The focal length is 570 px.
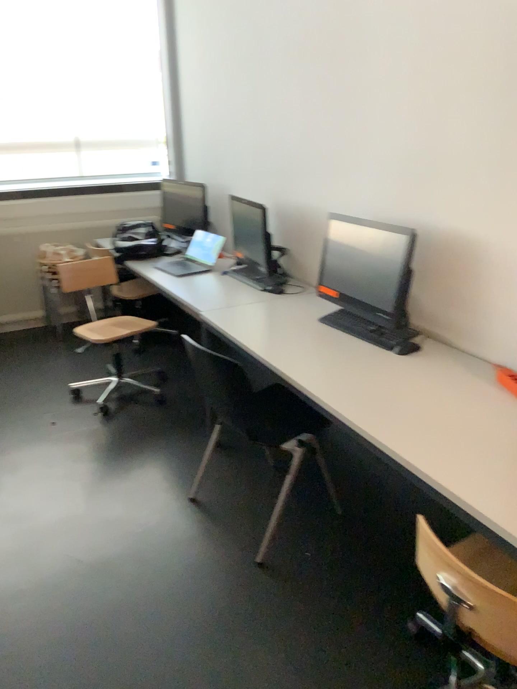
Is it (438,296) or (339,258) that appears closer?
(438,296)

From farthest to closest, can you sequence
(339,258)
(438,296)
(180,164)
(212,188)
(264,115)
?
(180,164) > (212,188) > (264,115) > (339,258) > (438,296)

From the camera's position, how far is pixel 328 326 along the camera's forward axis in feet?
8.28

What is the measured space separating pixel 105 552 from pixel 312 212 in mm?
1888

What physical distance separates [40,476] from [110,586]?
88cm

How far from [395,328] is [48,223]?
10.9 feet

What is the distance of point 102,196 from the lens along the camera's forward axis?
4738 mm

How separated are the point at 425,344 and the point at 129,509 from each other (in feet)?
4.73

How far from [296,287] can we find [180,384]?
1.04m

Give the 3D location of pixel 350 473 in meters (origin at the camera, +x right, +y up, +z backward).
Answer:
(0.44, -0.65, -2.72)

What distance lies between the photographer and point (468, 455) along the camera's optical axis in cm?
154

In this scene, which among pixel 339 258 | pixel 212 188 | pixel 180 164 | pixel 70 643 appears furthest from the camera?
pixel 180 164

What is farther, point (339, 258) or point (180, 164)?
point (180, 164)

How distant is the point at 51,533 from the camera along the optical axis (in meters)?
2.36

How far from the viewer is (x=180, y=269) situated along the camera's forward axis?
141 inches

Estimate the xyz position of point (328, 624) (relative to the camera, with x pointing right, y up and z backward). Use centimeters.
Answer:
(24, -96, -191)

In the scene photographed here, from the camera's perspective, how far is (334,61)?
2623 millimetres

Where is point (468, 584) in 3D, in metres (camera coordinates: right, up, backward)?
(0.48, -0.57, -1.32)

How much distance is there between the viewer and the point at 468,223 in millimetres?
2088

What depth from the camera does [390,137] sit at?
2377 mm

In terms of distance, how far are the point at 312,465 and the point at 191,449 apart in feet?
2.13

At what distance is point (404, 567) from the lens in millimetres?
2135
